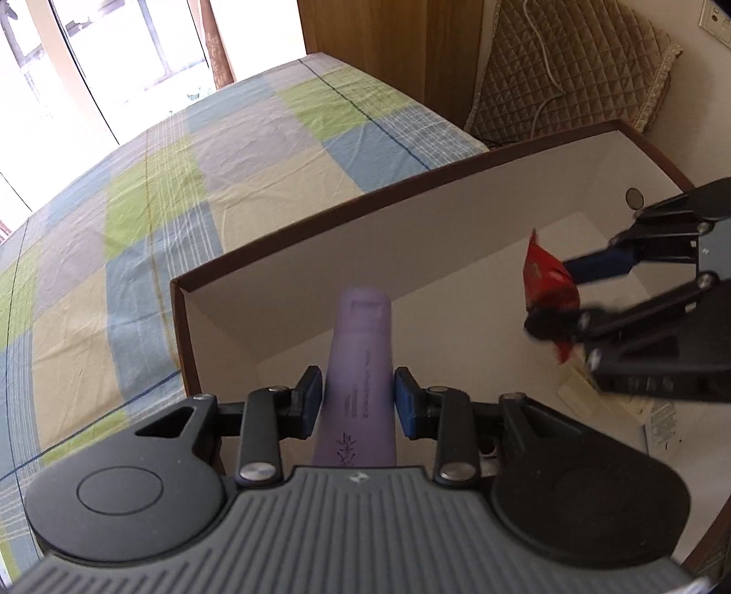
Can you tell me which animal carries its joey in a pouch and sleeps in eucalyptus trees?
That animal is the koala.

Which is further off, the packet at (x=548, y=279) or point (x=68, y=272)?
point (x=68, y=272)

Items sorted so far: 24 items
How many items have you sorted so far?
24 items

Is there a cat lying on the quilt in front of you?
No, there isn't.

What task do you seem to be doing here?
Moving items into or out of a box

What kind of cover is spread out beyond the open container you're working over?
A pastel patchwork quilt

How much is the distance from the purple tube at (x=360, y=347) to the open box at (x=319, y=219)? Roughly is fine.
6cm

